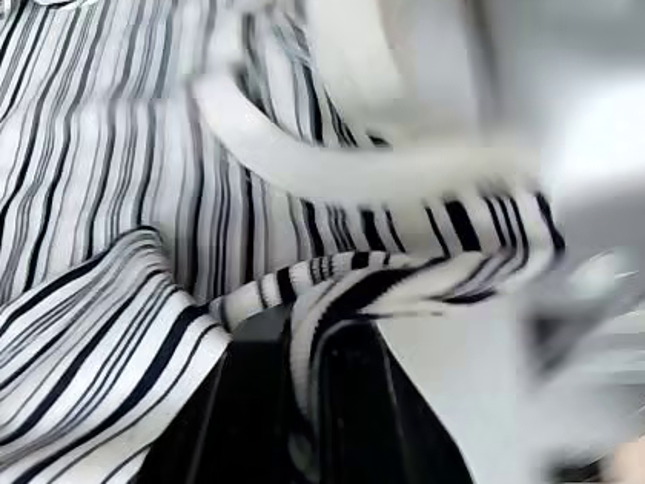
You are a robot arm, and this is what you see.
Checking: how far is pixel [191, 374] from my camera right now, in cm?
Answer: 10.8
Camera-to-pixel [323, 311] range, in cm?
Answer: 8.2
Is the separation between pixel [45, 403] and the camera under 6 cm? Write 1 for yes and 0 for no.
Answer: 0
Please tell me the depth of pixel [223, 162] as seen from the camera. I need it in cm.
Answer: 17.0
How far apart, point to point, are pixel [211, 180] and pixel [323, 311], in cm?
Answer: 9.8
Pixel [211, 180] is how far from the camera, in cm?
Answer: 16.6
